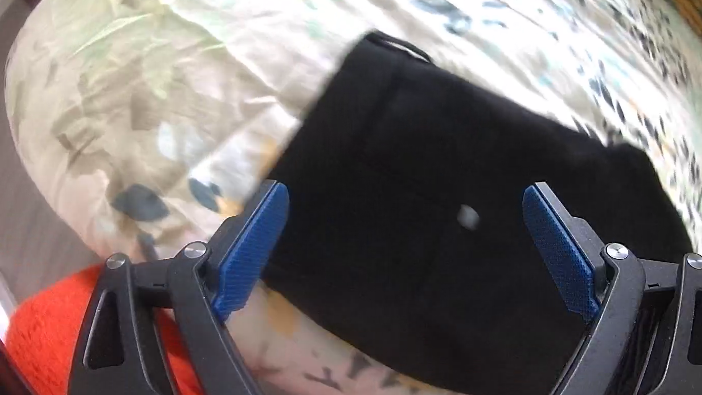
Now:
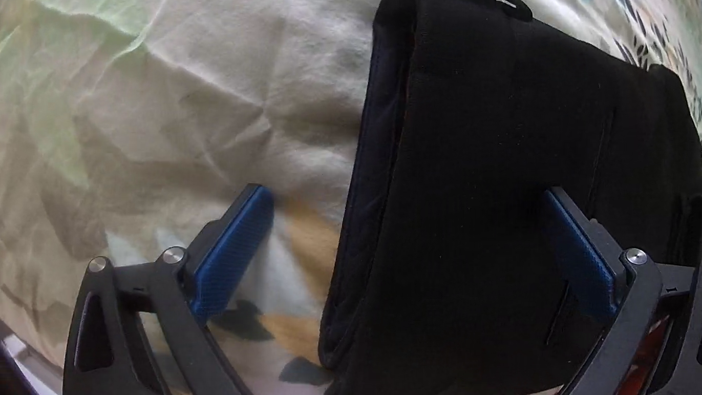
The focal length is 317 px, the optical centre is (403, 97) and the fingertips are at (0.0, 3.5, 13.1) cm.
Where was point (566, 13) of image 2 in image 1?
[511, 86]
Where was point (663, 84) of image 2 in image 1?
[616, 152]
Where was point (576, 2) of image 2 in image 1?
[529, 83]
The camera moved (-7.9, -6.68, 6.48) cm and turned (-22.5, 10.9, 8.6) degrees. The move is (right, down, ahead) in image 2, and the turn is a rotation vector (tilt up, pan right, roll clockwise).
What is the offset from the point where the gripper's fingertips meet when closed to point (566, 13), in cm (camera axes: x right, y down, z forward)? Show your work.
Match in image 1: (511, 86)
Lens distortion: too large to triangulate
Estimated depth ≈ 20.0 cm
Right of the camera ≈ 11.7 cm
Down from the camera ≈ -6.1 cm
Offset = (right, down, depth) − fingertips = (11.7, -6.1, 20.0) − (0.0, 3.5, 13.1) = (11.7, -9.6, 6.9) cm
Between the fingers? no
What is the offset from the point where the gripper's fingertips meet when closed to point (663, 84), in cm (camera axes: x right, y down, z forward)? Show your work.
Match in image 1: (616, 152)
Lens distortion: too large to triangulate
Estimated depth ≈ 20.4 cm
Right of the camera ≈ 22.5 cm
Down from the camera ≈ -1.1 cm
Offset = (right, down, depth) − fingertips = (22.5, -1.1, 20.4) − (0.0, 3.5, 13.1) = (22.5, -4.6, 7.3) cm
Between the fingers? no
